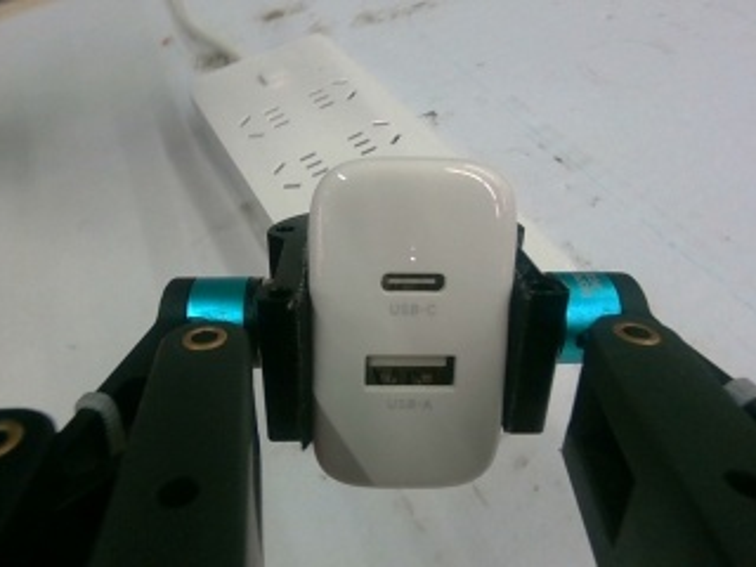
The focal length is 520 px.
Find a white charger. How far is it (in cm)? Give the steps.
Position in the image: (412, 320)
Edge pixels: (413, 159), (413, 487)
Size in pixels = 487 − 159 = 328 px
Real size ≈ 5.8 cm
Distance = focal length × real size ÷ size in pixels = 520 × 5.8 ÷ 328 = 9.2 cm
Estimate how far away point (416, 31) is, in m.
0.348
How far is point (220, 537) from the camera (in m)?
0.044
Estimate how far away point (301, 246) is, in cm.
10.0
